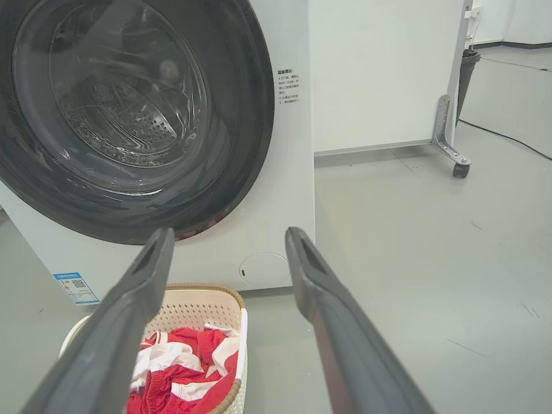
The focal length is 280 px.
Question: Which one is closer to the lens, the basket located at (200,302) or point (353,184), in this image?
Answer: The basket located at (200,302).

